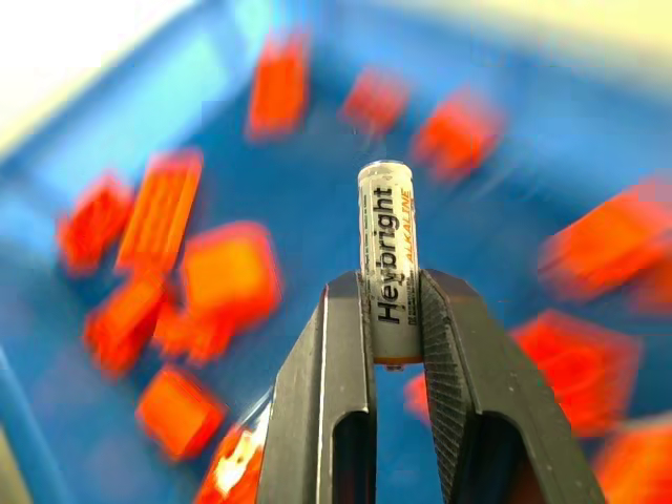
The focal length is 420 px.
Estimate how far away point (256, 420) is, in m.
0.174
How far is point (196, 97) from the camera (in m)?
0.266
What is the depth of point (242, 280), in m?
0.187
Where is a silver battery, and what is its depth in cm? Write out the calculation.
Pixel: (389, 247)
Endpoints: (360, 264), (416, 262)
Apparent size = sqrt((416 - 360)**2 + (264 - 262)**2) = 56 px
True size ~ 1.3 cm
Distance = focal length * true size / apparent size = 420 * 1.3 / 56 = 9.8 cm
